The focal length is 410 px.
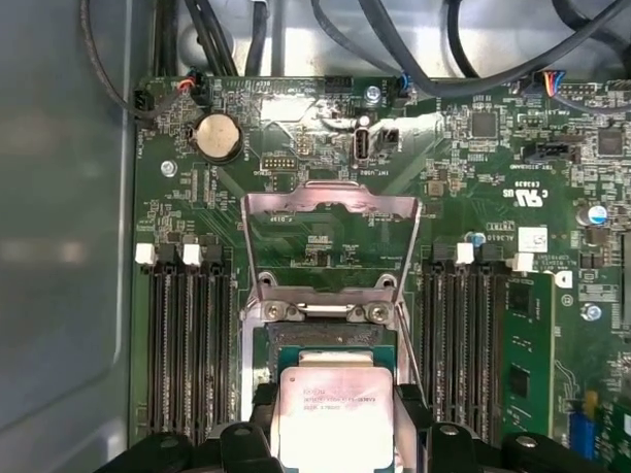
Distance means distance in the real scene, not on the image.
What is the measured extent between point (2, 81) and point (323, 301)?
135 mm

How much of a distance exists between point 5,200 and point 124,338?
0.296 feet

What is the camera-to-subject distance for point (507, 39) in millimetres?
205

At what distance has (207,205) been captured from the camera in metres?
0.19

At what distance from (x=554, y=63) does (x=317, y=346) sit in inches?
6.90

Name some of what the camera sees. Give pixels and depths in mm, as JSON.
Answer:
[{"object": "cpu cover", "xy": [328, 202], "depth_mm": 191}, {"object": "glossy green motherboard", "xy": [477, 196], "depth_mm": 189}]

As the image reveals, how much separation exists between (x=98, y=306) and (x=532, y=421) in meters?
0.18

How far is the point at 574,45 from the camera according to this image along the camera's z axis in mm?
177

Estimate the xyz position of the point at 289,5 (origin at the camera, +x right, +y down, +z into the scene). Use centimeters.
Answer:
(-1.3, -11.8, 20.8)

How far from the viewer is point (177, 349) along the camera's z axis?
0.19 metres

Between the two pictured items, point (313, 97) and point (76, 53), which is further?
point (313, 97)

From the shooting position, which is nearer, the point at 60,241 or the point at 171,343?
the point at 60,241

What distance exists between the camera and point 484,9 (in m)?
0.20

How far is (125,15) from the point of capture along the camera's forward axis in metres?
0.18

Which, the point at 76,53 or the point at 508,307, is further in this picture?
the point at 508,307

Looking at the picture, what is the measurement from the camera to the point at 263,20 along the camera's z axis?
0.21 m

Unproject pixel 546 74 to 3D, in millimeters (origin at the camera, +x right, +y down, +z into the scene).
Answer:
(97, -68, 172)

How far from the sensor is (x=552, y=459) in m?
0.10
